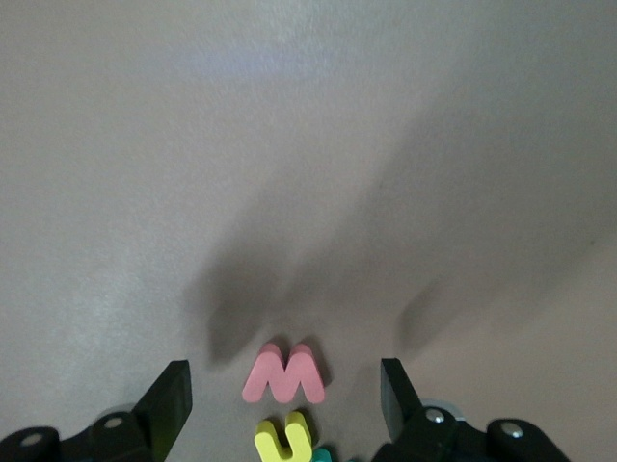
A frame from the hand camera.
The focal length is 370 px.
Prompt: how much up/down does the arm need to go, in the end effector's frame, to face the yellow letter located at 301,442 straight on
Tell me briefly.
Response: I'd say 1.4 inches down.

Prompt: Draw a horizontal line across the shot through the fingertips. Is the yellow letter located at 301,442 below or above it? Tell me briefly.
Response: The yellow letter located at 301,442 appears below the fingertips in the shot.

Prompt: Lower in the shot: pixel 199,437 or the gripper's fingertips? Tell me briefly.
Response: Pixel 199,437 is lower in the shot.

